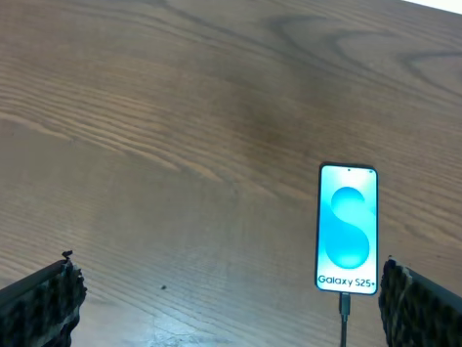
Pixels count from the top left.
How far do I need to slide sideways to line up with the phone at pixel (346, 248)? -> Measured left/right from the fingertips, the phone at pixel (346, 248) sits 138 millimetres right.
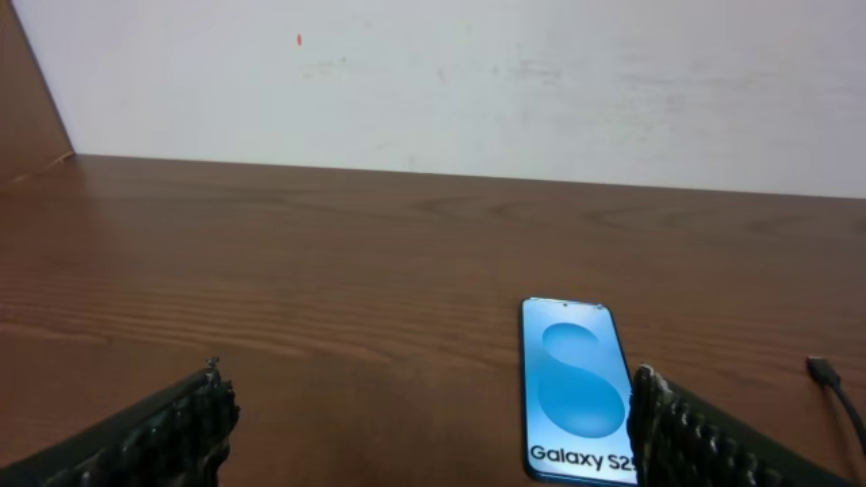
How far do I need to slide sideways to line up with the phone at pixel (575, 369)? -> Measured left/right from the fingertips, the phone at pixel (575, 369) sits 98 millimetres right.
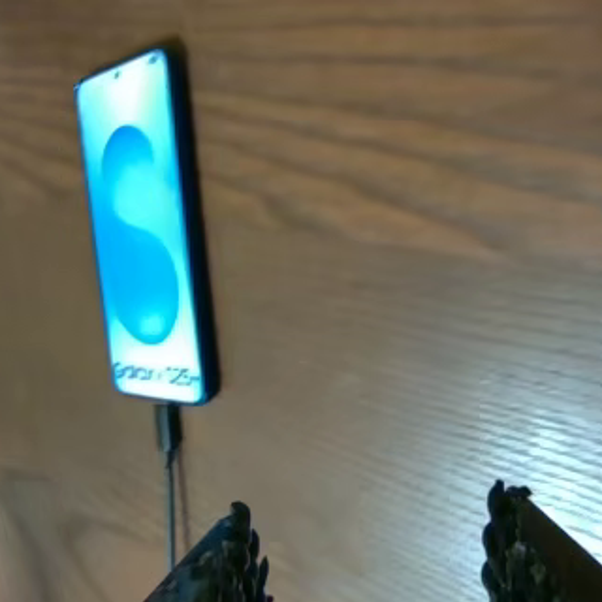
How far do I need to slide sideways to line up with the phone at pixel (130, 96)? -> Measured left/right from the fingertips, the phone at pixel (130, 96) sits 101 millimetres left.
